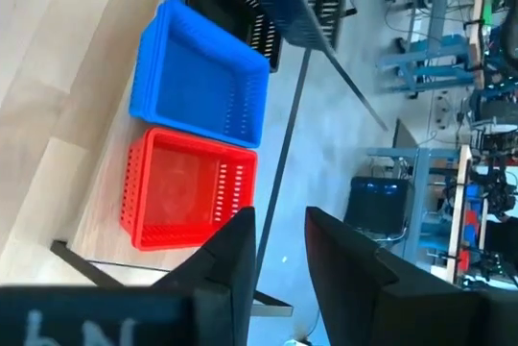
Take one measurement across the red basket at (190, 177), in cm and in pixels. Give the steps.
Physical span ≈ 15.0 cm
Edge pixels: (125, 185), (253, 201)
Span in pixels = √((253 - 125)² + (201 - 185)²) = 129 px
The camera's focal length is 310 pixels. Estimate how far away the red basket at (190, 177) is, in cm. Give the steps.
Depth = focal length · physical span / span in pixels = 310 · 15.0 / 129 = 36.0 cm
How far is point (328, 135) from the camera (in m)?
2.265
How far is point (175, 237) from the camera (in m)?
0.327
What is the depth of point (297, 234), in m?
2.066
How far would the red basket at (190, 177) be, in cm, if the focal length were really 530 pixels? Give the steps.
Depth = focal length · physical span / span in pixels = 530 · 15.0 / 129 = 61.6 cm
